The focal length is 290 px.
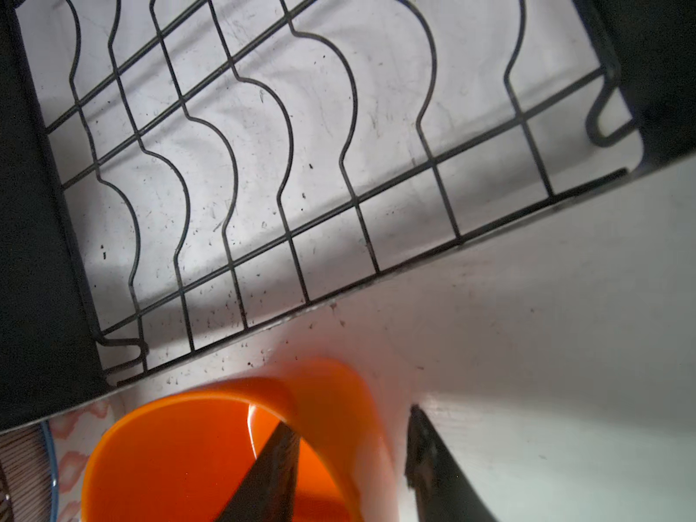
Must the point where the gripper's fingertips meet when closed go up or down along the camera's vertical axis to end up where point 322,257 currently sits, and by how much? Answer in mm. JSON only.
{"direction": "up", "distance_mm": 51}

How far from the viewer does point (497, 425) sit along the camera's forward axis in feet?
0.45

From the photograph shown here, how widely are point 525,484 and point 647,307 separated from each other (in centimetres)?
9.0

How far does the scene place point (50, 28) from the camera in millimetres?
212

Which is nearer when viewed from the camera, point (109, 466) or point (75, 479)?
point (109, 466)

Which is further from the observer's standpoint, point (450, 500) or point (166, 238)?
point (166, 238)

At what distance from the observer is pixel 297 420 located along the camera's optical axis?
0.09 metres

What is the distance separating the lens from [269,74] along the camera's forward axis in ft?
0.51

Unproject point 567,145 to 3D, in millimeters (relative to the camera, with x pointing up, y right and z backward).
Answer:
(45, 92, -120)

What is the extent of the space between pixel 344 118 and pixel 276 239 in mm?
68

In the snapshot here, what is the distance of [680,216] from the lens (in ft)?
0.37

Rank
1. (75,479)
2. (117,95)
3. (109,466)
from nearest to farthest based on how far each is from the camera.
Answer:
(109,466)
(75,479)
(117,95)

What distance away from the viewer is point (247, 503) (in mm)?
62

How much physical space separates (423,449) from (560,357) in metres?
0.09

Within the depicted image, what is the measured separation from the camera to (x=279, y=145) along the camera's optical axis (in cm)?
15.5

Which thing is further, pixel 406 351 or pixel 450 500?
pixel 406 351

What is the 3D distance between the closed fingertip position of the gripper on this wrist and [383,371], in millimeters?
60

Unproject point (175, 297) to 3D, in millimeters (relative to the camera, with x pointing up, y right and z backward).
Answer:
(-21, -106, -183)

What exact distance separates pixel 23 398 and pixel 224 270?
107mm

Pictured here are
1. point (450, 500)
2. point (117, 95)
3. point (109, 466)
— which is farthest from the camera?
point (117, 95)

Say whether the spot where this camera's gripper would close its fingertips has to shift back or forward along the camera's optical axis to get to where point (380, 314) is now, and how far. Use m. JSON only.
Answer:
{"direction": "forward", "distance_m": 0.055}

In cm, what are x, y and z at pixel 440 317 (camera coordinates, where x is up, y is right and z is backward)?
(-2.6, 4.5, -14.3)

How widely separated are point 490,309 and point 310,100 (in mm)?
130

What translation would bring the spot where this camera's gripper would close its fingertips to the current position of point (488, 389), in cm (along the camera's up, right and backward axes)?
(-0.8, 6.5, -4.3)

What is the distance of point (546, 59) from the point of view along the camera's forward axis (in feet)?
0.39

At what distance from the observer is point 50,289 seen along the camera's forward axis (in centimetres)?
16.8

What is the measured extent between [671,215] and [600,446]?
0.310 feet
